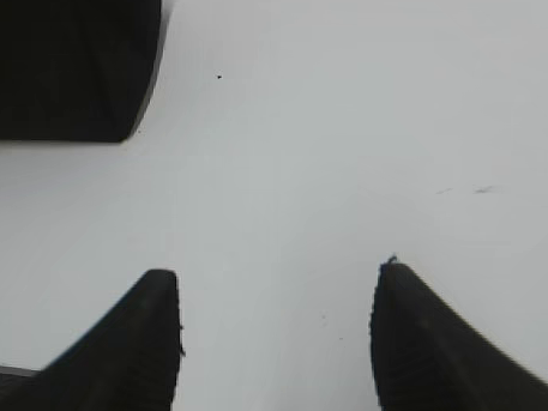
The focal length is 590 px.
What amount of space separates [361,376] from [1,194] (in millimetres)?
269

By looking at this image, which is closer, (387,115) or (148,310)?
(148,310)

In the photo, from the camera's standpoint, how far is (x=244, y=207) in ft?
1.298

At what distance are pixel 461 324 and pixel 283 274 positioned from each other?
275 millimetres

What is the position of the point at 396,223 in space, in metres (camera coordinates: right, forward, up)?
(0.080, 0.385, -0.012)

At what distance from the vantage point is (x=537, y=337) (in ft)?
1.115

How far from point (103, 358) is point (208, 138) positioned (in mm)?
353

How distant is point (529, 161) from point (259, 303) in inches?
8.38

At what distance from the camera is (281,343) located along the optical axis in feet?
1.128

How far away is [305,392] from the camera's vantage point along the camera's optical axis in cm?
32.9

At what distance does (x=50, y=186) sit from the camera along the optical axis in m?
0.412

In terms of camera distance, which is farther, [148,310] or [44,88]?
[44,88]

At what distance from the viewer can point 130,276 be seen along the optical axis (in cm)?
37.2

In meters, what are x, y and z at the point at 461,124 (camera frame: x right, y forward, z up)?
(0.137, 0.428, 0.060)

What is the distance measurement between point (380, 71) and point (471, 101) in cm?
7.3

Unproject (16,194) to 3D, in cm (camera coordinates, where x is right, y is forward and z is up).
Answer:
(-17.7, 40.9, 0.8)

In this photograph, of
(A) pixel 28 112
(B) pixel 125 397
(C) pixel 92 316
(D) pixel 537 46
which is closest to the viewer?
(B) pixel 125 397

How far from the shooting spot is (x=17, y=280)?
1.223 feet

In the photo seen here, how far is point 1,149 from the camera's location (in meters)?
0.431

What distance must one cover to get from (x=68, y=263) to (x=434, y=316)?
324 mm

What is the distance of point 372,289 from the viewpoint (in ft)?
1.182

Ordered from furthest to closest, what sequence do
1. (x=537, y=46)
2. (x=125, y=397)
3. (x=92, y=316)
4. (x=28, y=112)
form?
(x=537, y=46) → (x=28, y=112) → (x=92, y=316) → (x=125, y=397)

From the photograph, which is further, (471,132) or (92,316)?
(471,132)
